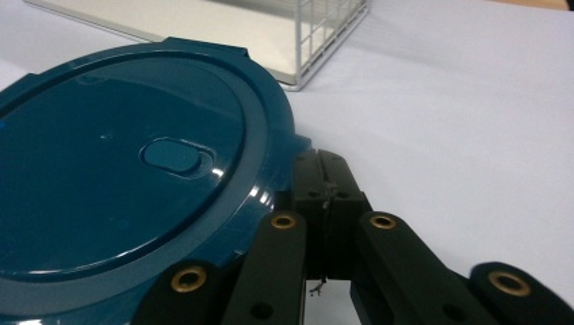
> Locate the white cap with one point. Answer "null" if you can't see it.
null
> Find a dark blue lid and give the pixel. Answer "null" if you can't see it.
(122, 163)
